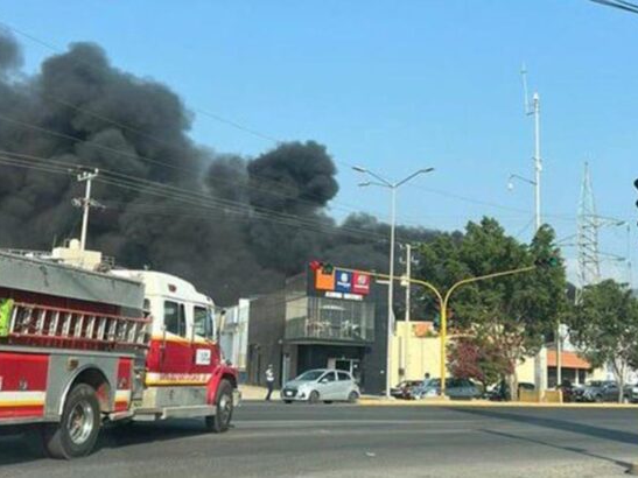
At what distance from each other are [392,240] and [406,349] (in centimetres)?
1941

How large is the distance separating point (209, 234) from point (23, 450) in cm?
6535

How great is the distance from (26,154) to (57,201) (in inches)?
177

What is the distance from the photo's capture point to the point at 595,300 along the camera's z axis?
1985 inches

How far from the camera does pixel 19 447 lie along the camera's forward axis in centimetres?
1214

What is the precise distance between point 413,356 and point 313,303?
386 inches

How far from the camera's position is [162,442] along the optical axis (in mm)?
13595

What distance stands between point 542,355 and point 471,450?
39721mm

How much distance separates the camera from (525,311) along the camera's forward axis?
148 ft

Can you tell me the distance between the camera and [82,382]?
11519mm

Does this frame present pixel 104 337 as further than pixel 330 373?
No

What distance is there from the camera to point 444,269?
45.7 meters

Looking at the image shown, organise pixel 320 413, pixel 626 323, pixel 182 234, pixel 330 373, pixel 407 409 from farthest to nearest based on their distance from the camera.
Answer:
pixel 182 234 > pixel 626 323 > pixel 330 373 > pixel 407 409 > pixel 320 413

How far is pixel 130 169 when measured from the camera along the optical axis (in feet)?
235

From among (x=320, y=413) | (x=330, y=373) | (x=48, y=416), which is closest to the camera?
(x=48, y=416)

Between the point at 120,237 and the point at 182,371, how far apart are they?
5898 centimetres

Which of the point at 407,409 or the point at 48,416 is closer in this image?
the point at 48,416

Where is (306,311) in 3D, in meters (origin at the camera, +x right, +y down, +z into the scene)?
(-0.84, 4.78, 55.32)

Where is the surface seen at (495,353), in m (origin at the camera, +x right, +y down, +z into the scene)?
(9.18, 5.99, 43.94)

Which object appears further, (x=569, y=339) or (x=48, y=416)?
(x=569, y=339)

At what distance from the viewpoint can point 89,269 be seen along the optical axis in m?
11.8

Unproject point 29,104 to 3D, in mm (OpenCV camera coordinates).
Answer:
(-23996, -11175, 70084)

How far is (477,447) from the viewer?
49.4ft
